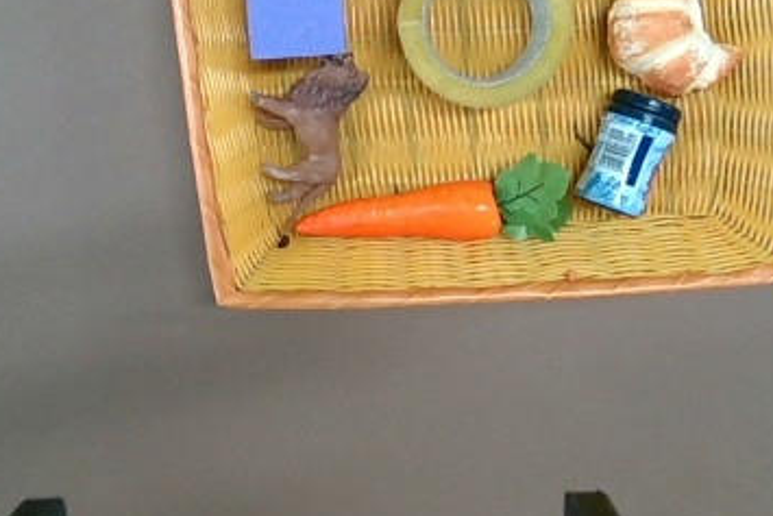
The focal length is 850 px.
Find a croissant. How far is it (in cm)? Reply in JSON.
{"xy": [669, 20], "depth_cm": 53.5}
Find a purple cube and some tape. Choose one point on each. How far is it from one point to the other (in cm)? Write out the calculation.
Purple cube: pixel (292, 7), depth ≈ 51.5 cm
Tape: pixel (488, 20), depth ≈ 58.2 cm
Offset in the image plane ≈ 12.9 cm
Depth offset = 58.2 - 51.5 = 6.7 cm
Distance = sqrt(offset in the image plane^2 + depth offset^2) = sqrt(12.9^2 + 6.7^2) = 14.5 cm
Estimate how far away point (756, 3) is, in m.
0.54
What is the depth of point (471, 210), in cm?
56.8
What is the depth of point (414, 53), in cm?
55.0
